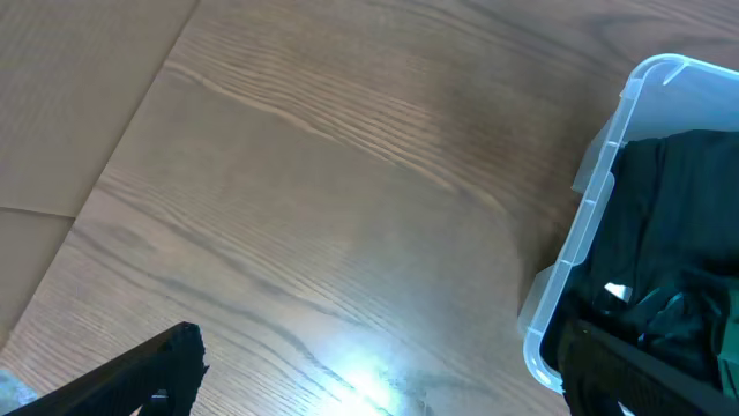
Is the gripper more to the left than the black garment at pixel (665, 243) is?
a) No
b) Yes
b
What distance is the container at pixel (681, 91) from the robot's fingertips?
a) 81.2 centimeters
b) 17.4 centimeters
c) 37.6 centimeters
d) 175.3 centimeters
c
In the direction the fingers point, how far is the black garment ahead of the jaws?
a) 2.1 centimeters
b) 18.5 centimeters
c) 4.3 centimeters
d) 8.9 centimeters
b
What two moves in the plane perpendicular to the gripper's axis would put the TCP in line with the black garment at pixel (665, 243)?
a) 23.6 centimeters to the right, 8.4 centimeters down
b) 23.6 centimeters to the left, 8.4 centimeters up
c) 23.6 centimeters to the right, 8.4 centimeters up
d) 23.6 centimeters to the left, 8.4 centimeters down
a
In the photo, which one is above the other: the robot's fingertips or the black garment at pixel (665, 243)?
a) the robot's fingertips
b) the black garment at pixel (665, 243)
b
